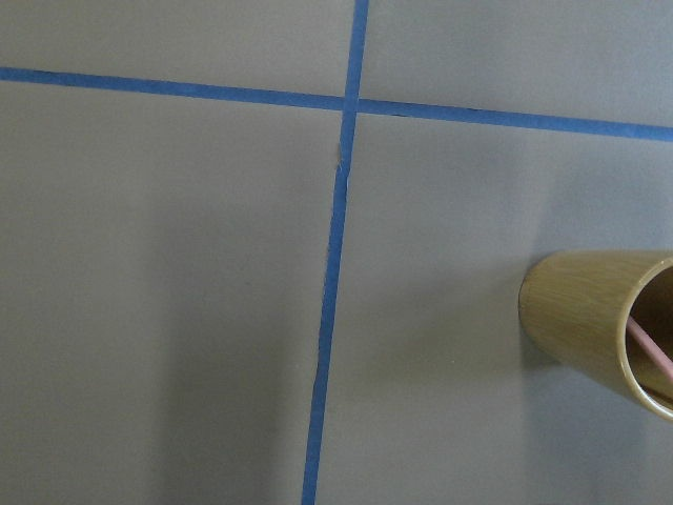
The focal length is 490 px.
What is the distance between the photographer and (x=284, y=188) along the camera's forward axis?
35.9cm

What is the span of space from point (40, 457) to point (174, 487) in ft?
0.343

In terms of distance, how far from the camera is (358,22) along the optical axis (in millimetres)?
357

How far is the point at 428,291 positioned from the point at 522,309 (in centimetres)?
6.7

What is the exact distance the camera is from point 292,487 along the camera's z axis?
359mm

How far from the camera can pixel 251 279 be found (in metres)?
0.360

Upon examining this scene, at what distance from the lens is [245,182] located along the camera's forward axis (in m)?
0.360

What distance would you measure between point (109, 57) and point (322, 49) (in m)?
0.159

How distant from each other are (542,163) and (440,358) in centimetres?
16.0

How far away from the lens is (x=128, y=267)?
0.363 m

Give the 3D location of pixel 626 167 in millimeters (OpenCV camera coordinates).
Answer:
(208, -60, 351)

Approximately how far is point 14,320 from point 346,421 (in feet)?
0.856

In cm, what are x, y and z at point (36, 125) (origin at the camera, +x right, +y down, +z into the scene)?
(-22.7, -9.4, 36.4)

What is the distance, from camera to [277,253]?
0.359 m

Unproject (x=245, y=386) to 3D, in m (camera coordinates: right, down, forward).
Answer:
(-0.068, 0.101, 0.360)

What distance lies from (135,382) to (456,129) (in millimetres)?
302

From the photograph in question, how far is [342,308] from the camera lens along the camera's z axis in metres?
0.358

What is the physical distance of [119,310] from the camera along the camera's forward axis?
0.363 meters
